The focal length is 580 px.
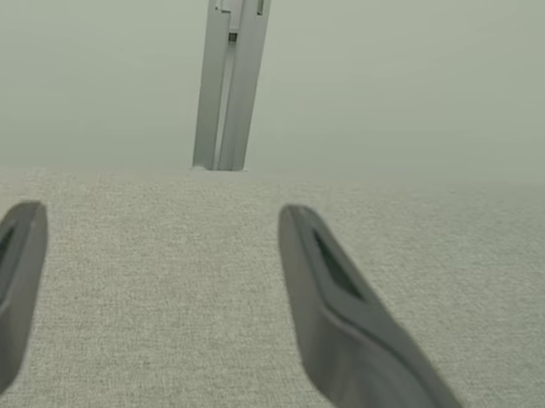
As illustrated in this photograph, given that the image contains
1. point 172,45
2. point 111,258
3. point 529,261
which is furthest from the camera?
point 172,45

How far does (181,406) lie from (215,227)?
0.557ft

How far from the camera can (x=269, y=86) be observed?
2.729 feet

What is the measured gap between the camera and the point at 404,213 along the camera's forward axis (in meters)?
0.504

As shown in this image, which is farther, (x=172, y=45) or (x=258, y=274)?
(x=172, y=45)

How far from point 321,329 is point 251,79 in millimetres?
759

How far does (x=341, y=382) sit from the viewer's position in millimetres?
84

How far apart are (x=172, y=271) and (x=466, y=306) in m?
0.181

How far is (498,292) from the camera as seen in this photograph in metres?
0.410

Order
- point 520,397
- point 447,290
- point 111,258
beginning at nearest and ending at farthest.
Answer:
point 520,397
point 111,258
point 447,290

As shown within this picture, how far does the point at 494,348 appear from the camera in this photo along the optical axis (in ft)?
1.170

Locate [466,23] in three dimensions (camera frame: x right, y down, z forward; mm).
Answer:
(262, -253, 866)

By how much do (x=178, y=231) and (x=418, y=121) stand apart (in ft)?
1.963

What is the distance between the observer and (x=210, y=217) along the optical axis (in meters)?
0.435

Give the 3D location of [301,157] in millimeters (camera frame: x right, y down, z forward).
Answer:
(41, -71, 898)

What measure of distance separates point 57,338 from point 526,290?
0.304 metres

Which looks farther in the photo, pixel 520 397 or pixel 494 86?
pixel 494 86

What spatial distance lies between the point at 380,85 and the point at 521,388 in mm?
606

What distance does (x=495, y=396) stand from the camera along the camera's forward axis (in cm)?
32.1

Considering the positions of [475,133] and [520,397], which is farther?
[475,133]

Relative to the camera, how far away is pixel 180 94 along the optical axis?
0.810 m

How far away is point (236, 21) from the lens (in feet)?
2.565

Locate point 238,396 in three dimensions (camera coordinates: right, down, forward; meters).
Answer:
(-0.017, 0.093, 0.284)
